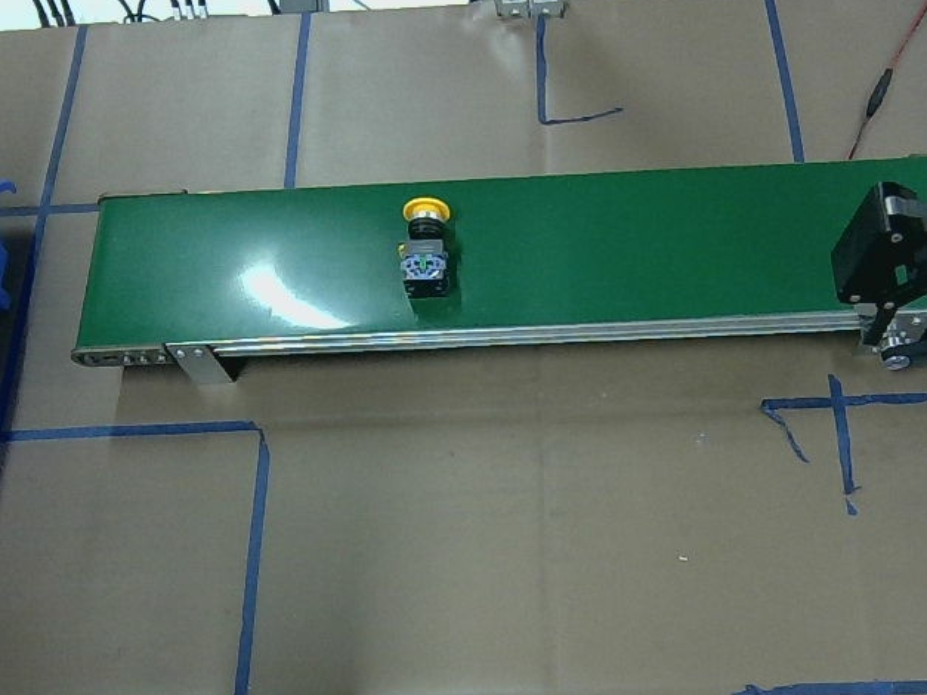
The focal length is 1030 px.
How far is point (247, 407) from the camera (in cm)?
90.5
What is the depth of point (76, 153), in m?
1.037
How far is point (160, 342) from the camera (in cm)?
86.0
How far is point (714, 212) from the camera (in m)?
0.877
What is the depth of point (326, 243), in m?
0.894
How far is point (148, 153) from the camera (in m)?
1.031
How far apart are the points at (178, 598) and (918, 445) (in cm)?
62.1
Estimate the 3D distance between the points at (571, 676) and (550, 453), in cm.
18.5
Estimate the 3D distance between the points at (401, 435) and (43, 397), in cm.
32.5
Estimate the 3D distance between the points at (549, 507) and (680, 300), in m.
0.200
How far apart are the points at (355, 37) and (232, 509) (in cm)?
52.7
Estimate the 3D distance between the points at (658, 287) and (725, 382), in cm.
10.5
